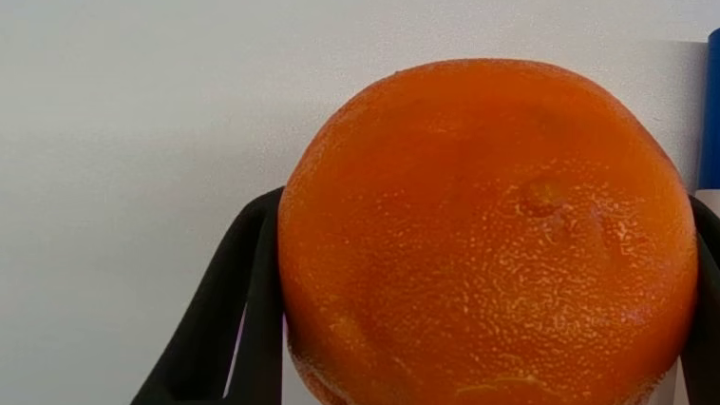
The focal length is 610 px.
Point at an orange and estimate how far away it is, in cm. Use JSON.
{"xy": [488, 252], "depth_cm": 8.2}
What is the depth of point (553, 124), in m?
0.089
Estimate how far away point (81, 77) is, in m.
0.171
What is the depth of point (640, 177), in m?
0.089
